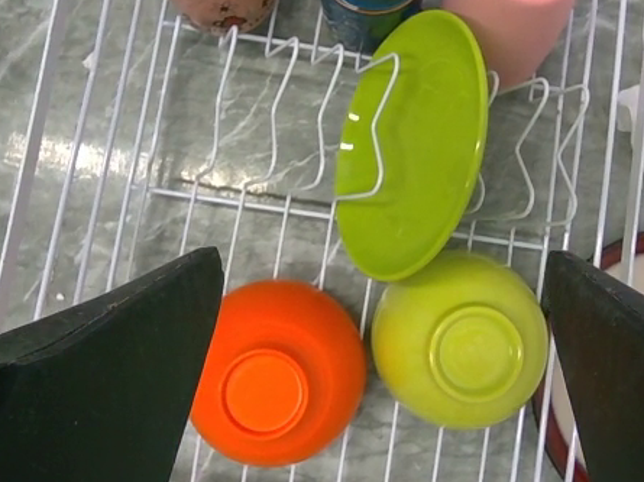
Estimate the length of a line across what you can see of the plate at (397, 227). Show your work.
True size ≈ 14.5 cm
Edges: (379, 278), (445, 12)
Apparent size = √((445 - 379)² + (278 - 12)²) = 274 px
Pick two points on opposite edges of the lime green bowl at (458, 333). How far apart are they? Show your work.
True size ≈ 9.9 cm
Edges: (389, 388), (534, 297)
Apparent size = √((534 - 389)² + (388 - 297)²) = 171 px
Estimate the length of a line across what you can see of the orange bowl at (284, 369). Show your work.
True size ≈ 10.4 cm
Edges: (258, 465), (310, 286)
Apparent size = √((310 - 258)² + (465 - 286)²) = 186 px
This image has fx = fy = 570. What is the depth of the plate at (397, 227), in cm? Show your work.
Depth = focal length · true size / apparent size = 570 · 14.5 / 274 = 30.2 cm
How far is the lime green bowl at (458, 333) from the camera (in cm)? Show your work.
Depth = focal length · true size / apparent size = 570 · 9.9 / 171 = 33.0 cm
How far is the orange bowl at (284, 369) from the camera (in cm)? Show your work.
Depth = focal length · true size / apparent size = 570 · 10.4 / 186 = 31.9 cm
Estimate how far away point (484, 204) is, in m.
0.403
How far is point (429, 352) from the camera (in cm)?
30.9
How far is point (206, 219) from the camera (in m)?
0.388
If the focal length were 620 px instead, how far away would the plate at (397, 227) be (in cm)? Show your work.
Depth = focal length · true size / apparent size = 620 · 14.5 / 274 = 32.8 cm
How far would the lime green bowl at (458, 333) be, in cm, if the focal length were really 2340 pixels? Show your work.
Depth = focal length · true size / apparent size = 2340 · 9.9 / 171 = 135.5 cm
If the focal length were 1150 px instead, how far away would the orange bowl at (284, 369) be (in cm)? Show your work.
Depth = focal length · true size / apparent size = 1150 · 10.4 / 186 = 64.3 cm
